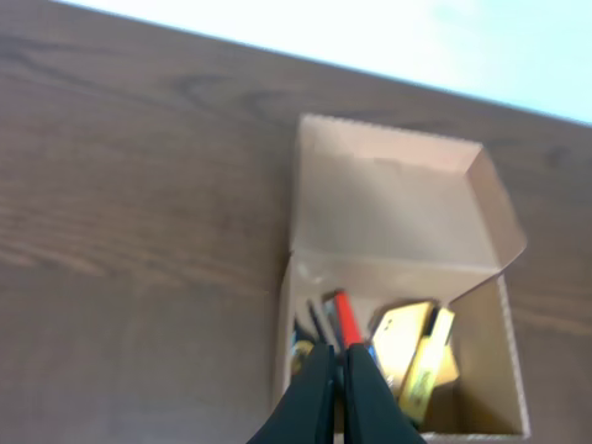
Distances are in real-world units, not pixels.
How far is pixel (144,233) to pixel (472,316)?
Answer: Approximately 33.8cm
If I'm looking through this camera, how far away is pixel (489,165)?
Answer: Approximately 39.1cm
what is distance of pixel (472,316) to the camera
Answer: Approximately 37.6cm
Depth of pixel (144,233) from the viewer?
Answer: Approximately 42.3cm
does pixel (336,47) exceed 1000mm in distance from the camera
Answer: No
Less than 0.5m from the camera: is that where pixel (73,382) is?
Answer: Yes
